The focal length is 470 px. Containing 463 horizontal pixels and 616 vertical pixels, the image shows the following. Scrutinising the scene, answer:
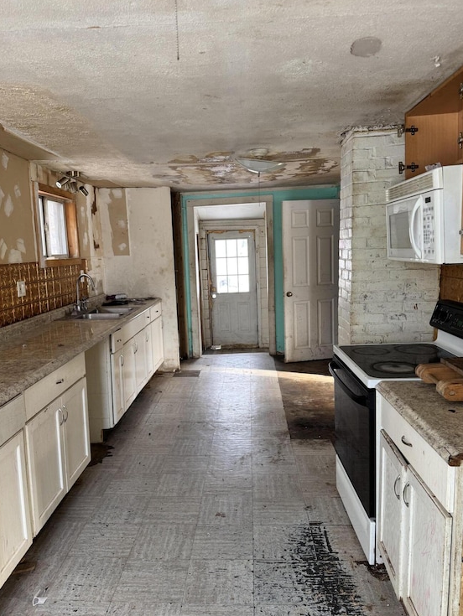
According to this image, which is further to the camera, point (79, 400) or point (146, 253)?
point (146, 253)

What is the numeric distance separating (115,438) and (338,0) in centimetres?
322

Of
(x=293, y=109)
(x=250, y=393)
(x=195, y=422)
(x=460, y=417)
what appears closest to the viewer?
(x=460, y=417)

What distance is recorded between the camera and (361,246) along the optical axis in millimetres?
3021

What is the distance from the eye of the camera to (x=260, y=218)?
7.24 meters

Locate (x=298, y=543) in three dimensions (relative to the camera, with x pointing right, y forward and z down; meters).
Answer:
(0.33, 2.31, 1.16)

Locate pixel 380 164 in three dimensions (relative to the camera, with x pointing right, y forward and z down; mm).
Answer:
(920, 2978, -886)

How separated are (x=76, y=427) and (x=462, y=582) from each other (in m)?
2.11

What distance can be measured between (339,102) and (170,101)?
0.88m

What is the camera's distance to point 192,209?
619cm

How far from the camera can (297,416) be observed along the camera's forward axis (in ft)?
13.3

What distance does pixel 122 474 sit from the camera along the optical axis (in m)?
3.08

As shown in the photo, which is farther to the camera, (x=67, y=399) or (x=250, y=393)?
(x=250, y=393)

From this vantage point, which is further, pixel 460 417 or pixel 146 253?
pixel 146 253

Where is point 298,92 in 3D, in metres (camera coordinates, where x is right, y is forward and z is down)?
(0.32, 2.34, -1.05)

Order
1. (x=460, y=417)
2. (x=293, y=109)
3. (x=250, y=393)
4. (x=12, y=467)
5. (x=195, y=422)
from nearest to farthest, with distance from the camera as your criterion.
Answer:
(x=460, y=417) < (x=12, y=467) < (x=293, y=109) < (x=195, y=422) < (x=250, y=393)

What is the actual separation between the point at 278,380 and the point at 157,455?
2.10m

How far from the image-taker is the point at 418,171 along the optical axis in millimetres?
2648

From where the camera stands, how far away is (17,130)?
111 inches

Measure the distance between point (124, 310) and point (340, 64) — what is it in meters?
3.22

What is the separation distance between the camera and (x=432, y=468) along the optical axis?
1476mm

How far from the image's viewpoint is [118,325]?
12.1 ft

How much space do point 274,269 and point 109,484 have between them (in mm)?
3969
